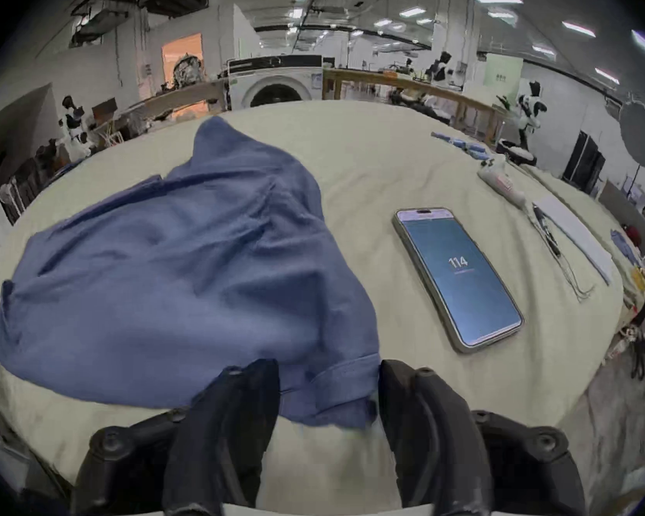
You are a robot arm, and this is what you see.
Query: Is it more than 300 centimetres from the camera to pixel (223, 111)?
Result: No.
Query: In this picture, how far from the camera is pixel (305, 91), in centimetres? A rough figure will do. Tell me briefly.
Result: The range from the camera to pixel (305, 91) is 115 centimetres.
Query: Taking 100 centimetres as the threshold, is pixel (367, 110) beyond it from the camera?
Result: No.
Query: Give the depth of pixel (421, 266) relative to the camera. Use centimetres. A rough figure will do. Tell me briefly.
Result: The camera is separated from pixel (421, 266) by 17 centimetres.
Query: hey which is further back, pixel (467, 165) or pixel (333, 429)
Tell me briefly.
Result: For pixel (467, 165) versus pixel (333, 429), the deeper object is pixel (467, 165).
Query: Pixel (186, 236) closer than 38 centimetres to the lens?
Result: Yes.
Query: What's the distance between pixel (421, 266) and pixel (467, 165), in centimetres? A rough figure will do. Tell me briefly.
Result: As the crow flies, pixel (421, 266) to pixel (467, 165) is 34 centimetres.
